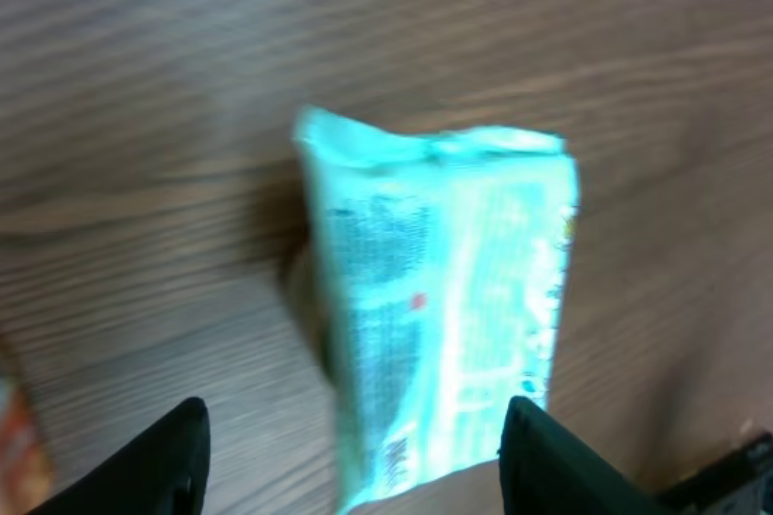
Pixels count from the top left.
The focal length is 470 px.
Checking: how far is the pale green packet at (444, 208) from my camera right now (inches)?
Approximately 4.5 inches.
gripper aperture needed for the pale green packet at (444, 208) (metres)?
Close to 0.068 metres.
